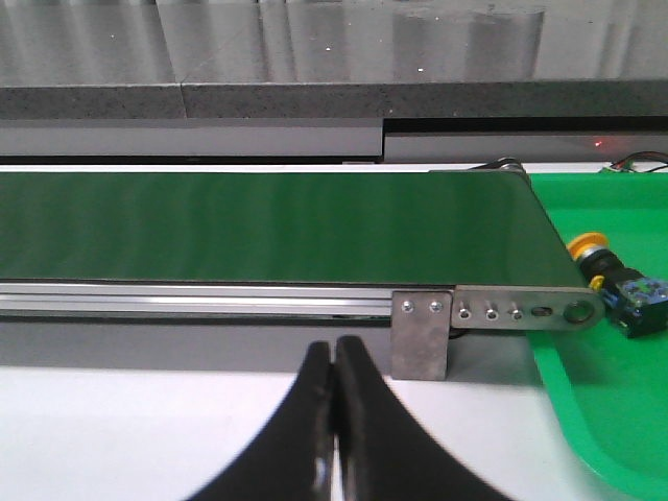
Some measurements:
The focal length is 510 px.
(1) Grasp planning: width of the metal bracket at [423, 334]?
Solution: 3.4 cm
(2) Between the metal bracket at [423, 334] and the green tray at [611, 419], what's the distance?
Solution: 11.3 cm
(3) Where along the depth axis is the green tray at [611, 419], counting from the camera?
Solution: 29.1 cm
